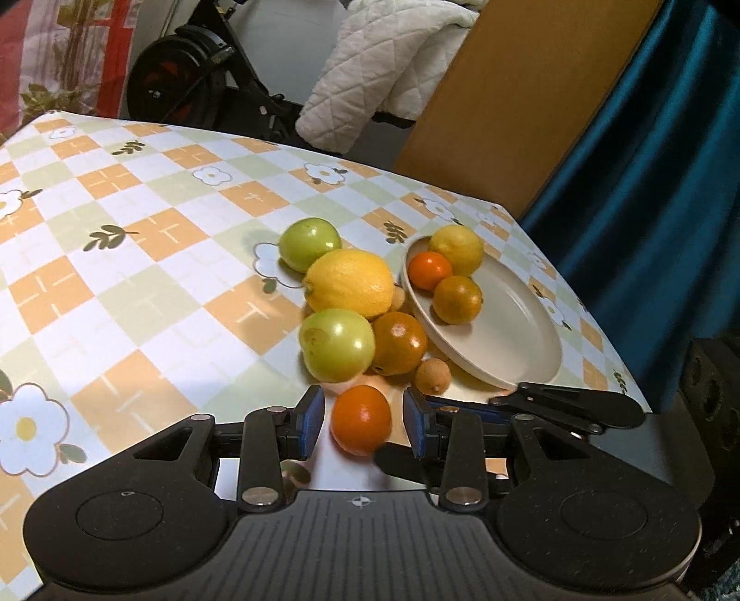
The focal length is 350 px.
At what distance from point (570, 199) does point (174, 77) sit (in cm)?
126.2

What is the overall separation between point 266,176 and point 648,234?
685 millimetres

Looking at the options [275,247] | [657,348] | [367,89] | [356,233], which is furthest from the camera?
[367,89]

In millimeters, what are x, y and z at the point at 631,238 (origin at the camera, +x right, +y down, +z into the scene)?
(538, -149, 525)

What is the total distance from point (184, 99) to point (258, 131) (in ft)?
1.07

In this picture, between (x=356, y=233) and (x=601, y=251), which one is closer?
(x=356, y=233)

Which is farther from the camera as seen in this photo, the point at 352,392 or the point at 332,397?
the point at 332,397

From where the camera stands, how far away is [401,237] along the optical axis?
1.287 ft

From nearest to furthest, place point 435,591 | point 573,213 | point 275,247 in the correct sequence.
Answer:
point 435,591 → point 275,247 → point 573,213

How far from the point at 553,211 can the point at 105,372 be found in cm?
80.5

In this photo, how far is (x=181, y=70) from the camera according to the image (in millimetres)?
838

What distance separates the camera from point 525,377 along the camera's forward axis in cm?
30.0

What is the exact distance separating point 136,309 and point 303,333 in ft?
0.38

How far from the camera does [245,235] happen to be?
285 mm

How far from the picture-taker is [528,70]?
19.82 inches

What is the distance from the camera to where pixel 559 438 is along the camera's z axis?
79 millimetres

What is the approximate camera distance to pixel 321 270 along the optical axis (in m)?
0.23

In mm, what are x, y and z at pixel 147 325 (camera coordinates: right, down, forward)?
(-136, 8, 190)

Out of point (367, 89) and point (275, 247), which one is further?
point (367, 89)

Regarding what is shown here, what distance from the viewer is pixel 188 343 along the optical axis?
0.643 feet

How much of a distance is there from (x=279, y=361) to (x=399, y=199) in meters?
0.33

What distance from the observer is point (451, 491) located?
0.06 metres

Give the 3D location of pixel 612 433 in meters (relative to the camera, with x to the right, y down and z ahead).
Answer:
(0.136, 0.066, 0.144)
